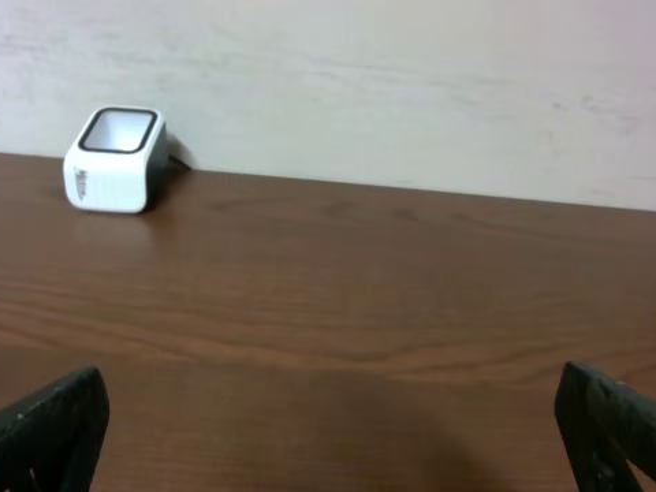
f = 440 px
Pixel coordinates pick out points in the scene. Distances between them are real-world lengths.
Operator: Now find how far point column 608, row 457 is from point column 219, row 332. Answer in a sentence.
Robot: As the crow flies, point column 219, row 332 to point column 608, row 457 is 29.0 cm.
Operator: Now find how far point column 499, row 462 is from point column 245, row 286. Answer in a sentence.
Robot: As the crow flies, point column 245, row 286 to point column 499, row 462 is 23.5 cm.
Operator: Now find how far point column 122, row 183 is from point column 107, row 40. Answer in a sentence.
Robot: As the crow flies, point column 107, row 40 to point column 122, row 183 is 19.8 cm.
